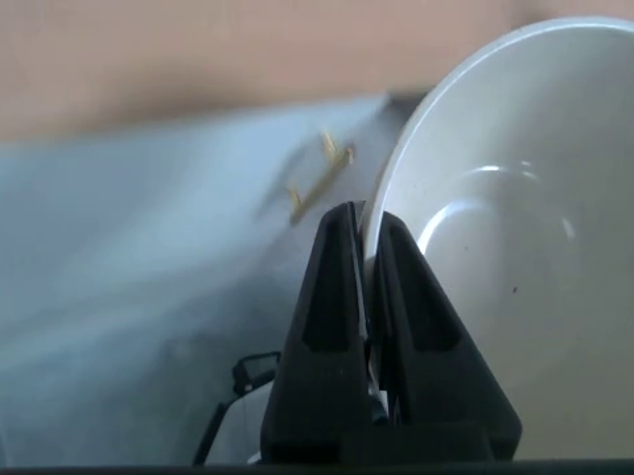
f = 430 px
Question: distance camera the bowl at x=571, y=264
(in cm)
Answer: 16.3 cm.

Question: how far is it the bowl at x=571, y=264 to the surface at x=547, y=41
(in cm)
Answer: 8.9 cm.

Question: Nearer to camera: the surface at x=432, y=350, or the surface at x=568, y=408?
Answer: The surface at x=432, y=350.

